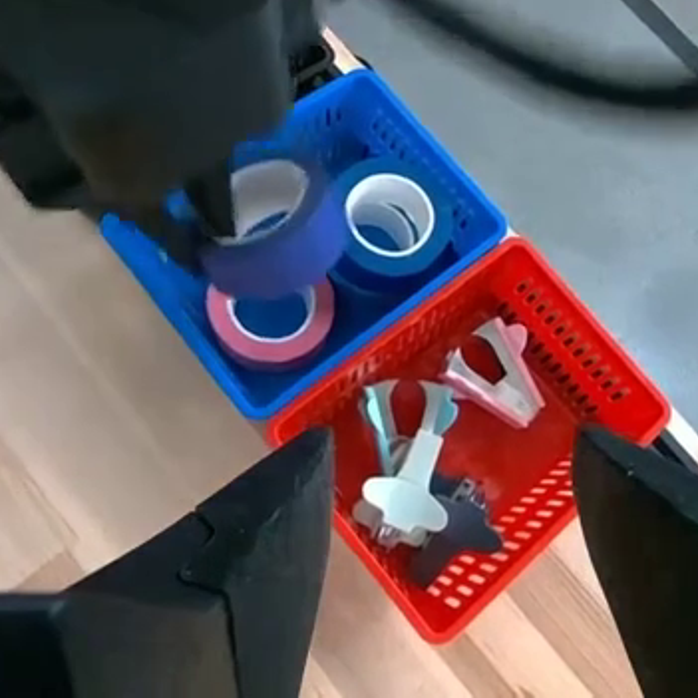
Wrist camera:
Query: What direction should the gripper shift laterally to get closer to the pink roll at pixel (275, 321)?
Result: Left
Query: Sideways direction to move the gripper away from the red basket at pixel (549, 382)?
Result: Left
